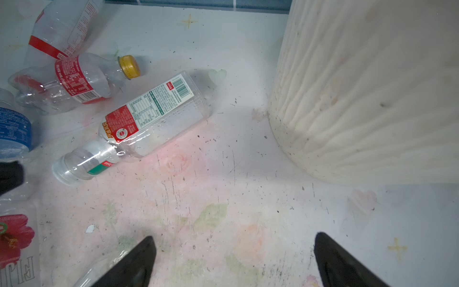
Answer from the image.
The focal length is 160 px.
Question: Which side of the fingers is the yellow cap on, and how far over?
Answer: Roughly 16.6 centimetres to the left for the yellow cap.

Question: Relative to the hand, does the red-and-white label at [69, 73] fall on the left or right?
Answer: I'd say left.

